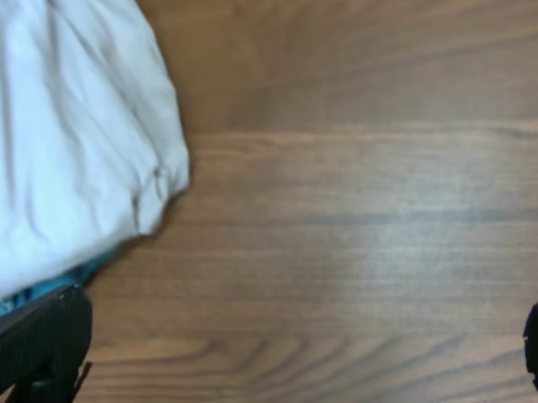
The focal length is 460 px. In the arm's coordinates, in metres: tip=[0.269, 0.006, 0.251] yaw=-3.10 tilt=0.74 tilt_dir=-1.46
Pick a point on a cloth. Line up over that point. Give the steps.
Cloth: pixel (22, 153)
Where the gripper would land: (330, 290)
Error right in the picture ≈ -0.197 m
Error up in the picture ≈ 0.082 m
Picture right, in the arm's axes = (cos(yaw), sin(yaw)) = (cos(-3.10), sin(-3.10)) = (-0.999, -0.042)
Picture up, in the arm's axes = (-sin(yaw), cos(yaw)) = (0.042, -0.999)
Move = error right × picture right + error up × picture up = -0.197 × (-0.999, -0.042) + 0.082 × (0.042, -0.999) = (0.200, -0.074) m
Target = tip + move = (0.269, 0.006) + (0.200, -0.074) = (0.469, -0.068) m
Length of the move = √(0.200² + (-0.074)²) = 0.213 m
Lined up before moving (within 0.02 m)? 0.213 ≥ 0.02, so no
